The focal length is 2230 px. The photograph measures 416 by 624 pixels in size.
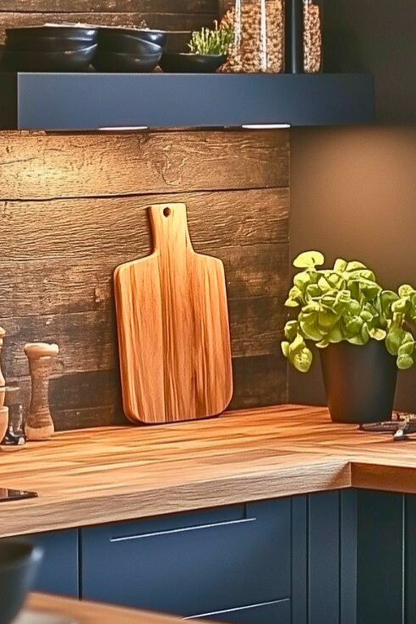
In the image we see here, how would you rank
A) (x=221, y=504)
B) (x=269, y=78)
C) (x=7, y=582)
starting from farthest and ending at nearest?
(x=269, y=78), (x=221, y=504), (x=7, y=582)

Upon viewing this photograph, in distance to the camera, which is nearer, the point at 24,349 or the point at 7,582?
the point at 7,582

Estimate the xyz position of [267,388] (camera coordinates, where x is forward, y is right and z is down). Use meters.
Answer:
(5.02, 0.13, 0.17)

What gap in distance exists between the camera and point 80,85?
427 centimetres

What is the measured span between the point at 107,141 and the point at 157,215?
0.19 metres

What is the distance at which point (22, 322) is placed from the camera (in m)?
4.54

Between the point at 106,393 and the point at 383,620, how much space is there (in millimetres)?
838

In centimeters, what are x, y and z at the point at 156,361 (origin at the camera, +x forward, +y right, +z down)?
(473, -11, 10)

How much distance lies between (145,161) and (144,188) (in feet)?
0.19

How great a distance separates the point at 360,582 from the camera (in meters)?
4.22

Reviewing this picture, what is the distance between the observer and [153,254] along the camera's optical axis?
476 cm

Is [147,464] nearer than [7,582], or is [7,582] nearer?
[7,582]

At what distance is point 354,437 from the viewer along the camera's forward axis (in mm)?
4441

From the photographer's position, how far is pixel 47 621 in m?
2.20

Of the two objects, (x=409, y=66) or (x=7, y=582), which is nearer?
(x=7, y=582)

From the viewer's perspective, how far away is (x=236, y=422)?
4.74 m

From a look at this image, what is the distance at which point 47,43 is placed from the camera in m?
4.28

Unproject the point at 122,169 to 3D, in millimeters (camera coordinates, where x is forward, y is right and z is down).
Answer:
(4727, -181, -301)

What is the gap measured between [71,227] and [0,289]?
0.23 metres

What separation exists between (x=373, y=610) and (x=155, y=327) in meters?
0.86

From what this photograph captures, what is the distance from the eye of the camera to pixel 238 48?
4.72 meters

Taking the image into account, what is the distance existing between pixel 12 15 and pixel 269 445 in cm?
100

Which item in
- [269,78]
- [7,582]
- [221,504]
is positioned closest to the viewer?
[7,582]
